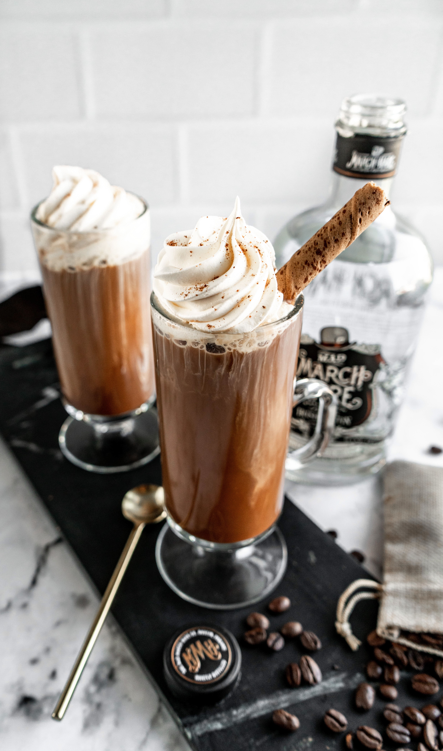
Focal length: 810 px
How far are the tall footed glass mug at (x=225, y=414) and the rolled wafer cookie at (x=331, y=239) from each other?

91 millimeters.

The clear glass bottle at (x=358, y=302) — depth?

472 millimeters.

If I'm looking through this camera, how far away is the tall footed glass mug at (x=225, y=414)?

372 millimeters.

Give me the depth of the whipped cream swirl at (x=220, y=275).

350 millimeters.

